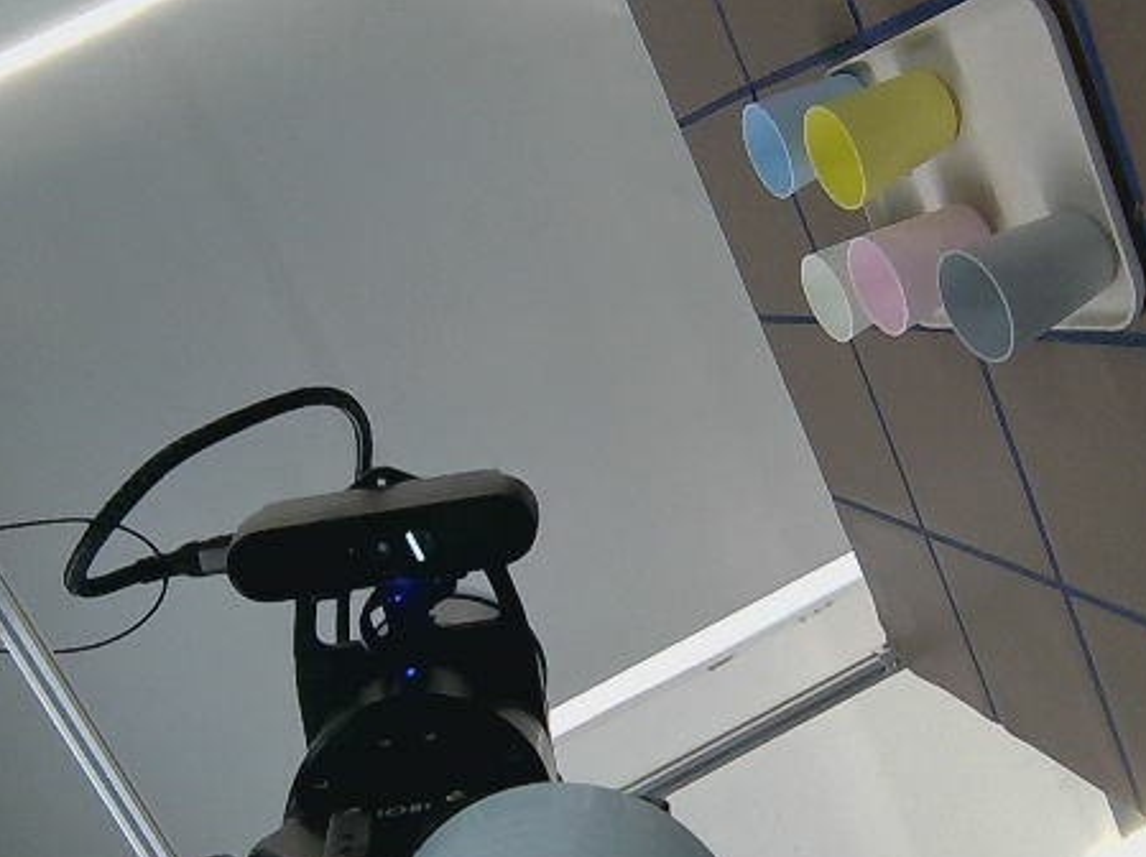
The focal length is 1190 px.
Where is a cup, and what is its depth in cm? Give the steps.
Position in the image: (1019, 284)
Endpoints: (1011, 231), (1050, 328)
Span in pixels = √((1050 − 1011)² + (328 − 231)²) = 105 px
True span ≈ 6.4 cm
Distance from the camera = focal length × true span / span in pixels = 1190 × 6.4 / 105 = 72.5 cm
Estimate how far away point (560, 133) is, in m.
2.17
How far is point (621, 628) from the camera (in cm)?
245.7
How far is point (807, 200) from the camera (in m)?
1.11
